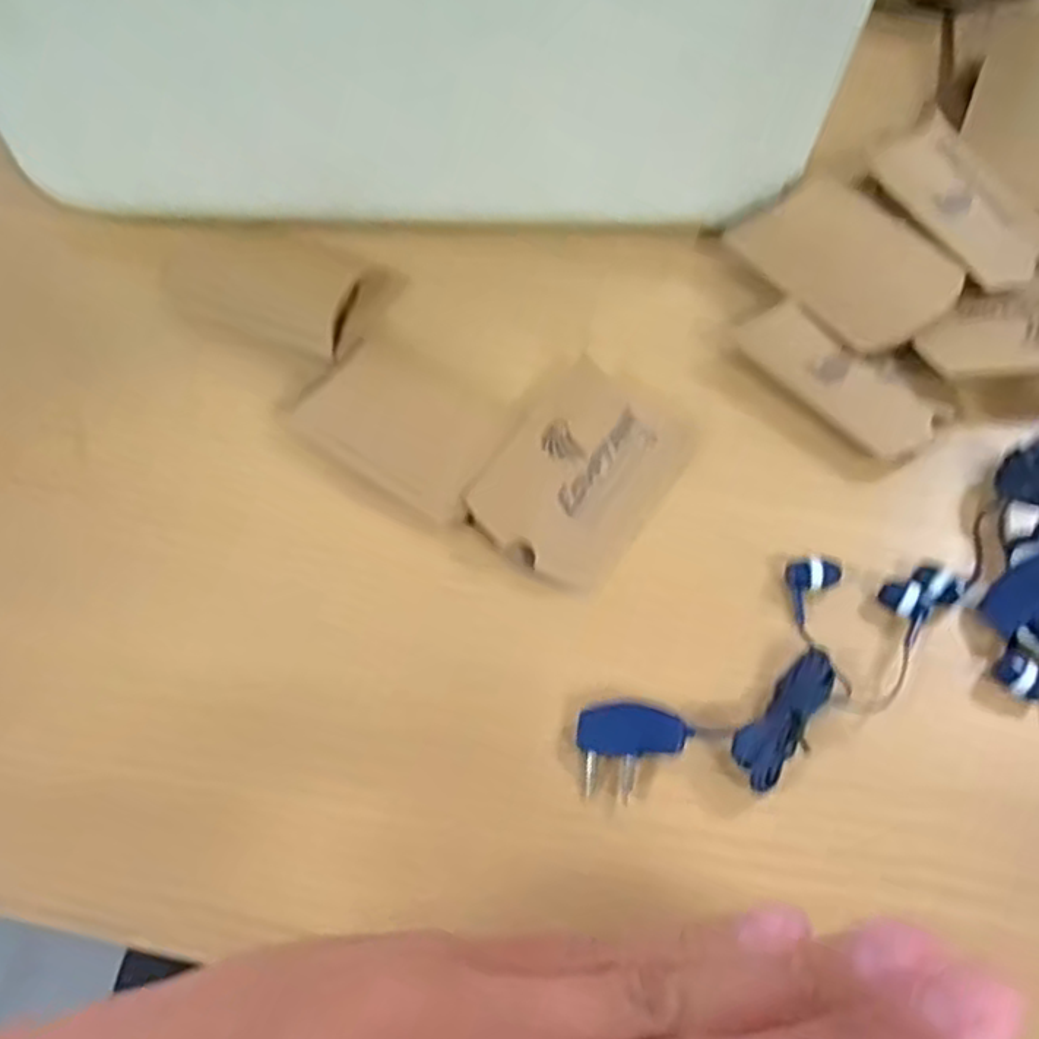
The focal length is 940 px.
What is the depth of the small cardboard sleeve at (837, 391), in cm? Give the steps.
Opposite edges: (752, 318), (924, 447)
Physical size ≈ 8.4 cm
Size in the image = sqrt((924 - 752)^2 + (447 - 318)^2) = 215 px
Depth = focal length * physical size / size in the image = 940 * 8.4 / 215 = 36.7 cm
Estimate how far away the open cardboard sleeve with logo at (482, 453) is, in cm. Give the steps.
Opposite edges: (342, 323), (668, 491)
Physical size ≈ 14.0 cm
Size in the image = sqrt((668 - 342)^2 + (491 - 323)^2) = 367 px
Depth = focal length * physical size / size in the image = 940 * 14.0 / 367 = 35.9 cm
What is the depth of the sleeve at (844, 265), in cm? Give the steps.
Opposite edges: (777, 203), (927, 326)
Physical size ≈ 8.0 cm
Size in the image = sqrt((927 - 777)^2 + (326 - 203)^2) = 194 px
Depth = focal length * physical size / size in the image = 940 * 8.0 / 194 = 38.8 cm
